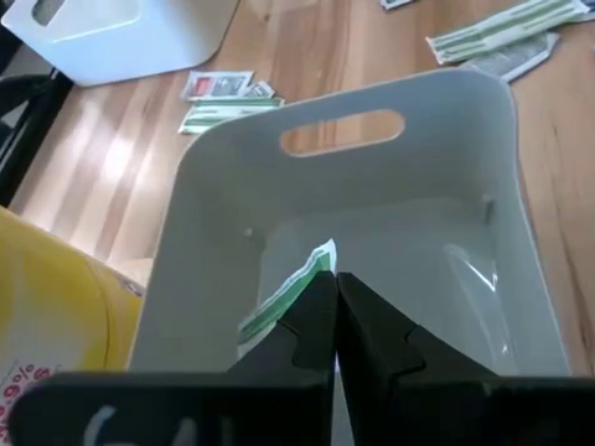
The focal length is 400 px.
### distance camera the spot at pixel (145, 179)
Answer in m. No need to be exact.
Somewhere near 0.32 metres.

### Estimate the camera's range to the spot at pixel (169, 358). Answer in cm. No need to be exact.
Approximately 15 centimetres.

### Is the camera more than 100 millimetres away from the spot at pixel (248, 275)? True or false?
true

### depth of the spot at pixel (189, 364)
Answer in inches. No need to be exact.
6 inches or so.

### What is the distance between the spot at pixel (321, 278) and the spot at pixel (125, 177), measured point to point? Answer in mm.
About 271 millimetres apart.

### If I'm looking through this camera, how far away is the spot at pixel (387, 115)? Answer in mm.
Somewhere near 258 millimetres.

